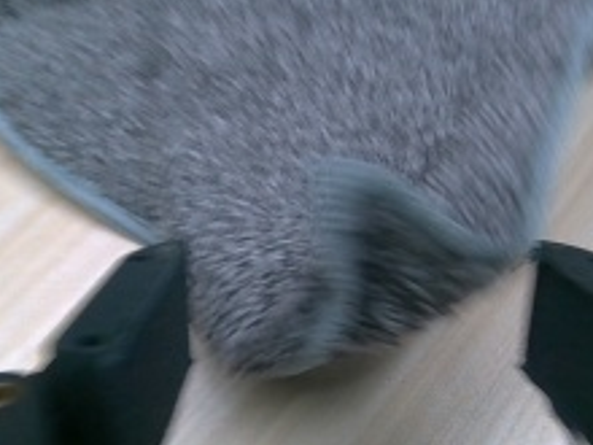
viewer distance to the surface at (187, 6) (mm):
241
Distance (the surface at (297, 14), the surface at (90, 152)) (mm):
99
depth of the surface at (518, 82) (mm):
203
